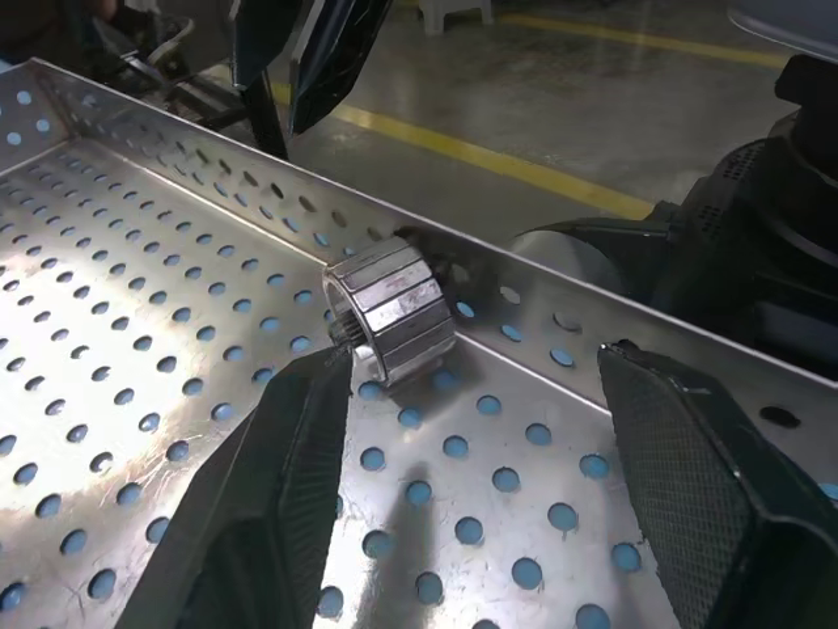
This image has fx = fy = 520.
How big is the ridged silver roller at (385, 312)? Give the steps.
Physical size ≈ 3.6 cm
Edges: (357, 254), (415, 371)
Apparent size = √((415 − 357)² + (371 − 254)²) = 131 px
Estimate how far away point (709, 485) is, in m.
0.066
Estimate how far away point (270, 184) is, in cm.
17.7
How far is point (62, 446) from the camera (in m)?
0.146
